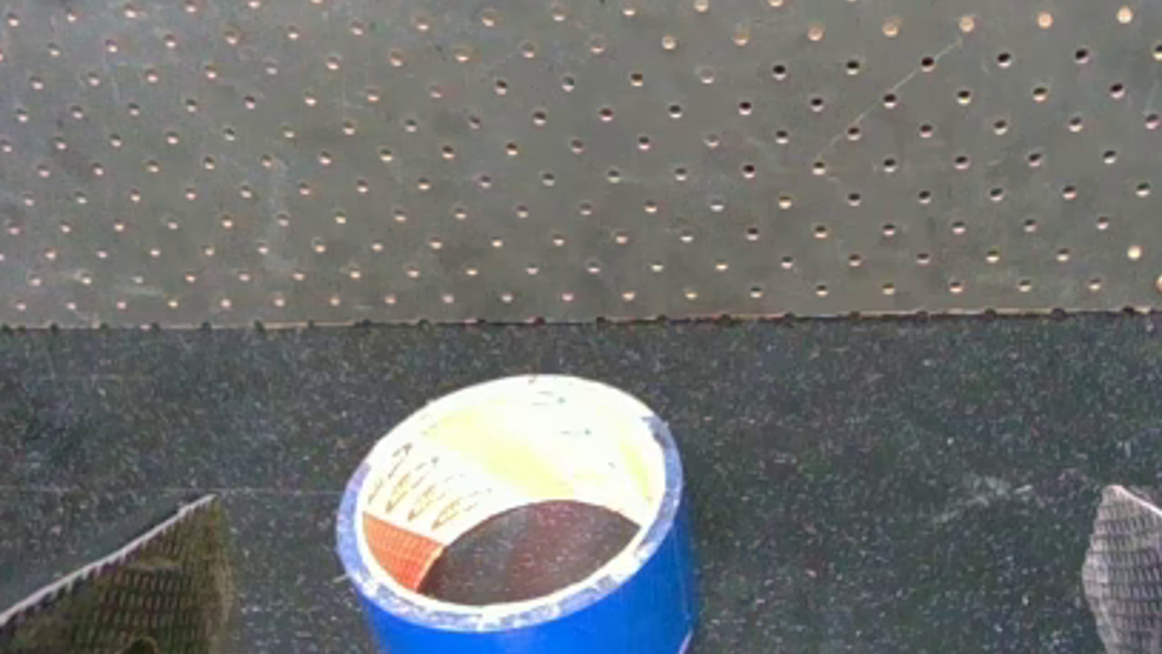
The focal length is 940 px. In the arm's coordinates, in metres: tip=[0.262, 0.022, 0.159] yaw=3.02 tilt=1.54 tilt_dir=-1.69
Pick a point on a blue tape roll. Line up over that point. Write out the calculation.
Blue tape roll: pixel (515, 538)
Spot straight below the gripper: below the picture
Error right in the picture ≈ -0.065 m
Error up in the picture ≈ 0.132 m
Picture right, in the arm's axes = (cos(yaw), sin(yaw)) = (cos(3.02), sin(3.02)) = (-0.993, 0.121)
Picture up, in the arm's axes = (-sin(yaw), cos(yaw)) = (-0.121, -0.993)
Move = error right · picture right + error up · picture up = -0.065 · (-0.993, 0.121) + 0.132 · (-0.121, -0.993) = (0.049, -0.139) m
Goal = tip + move = (0.262, 0.022) + (0.049, -0.139) = (0.311, -0.117) m
Distance to move = √(0.049² + (-0.139)²) = 0.147 m
Lined up before moving (within 0.02 m)? 0.147 ≥ 0.02, so no
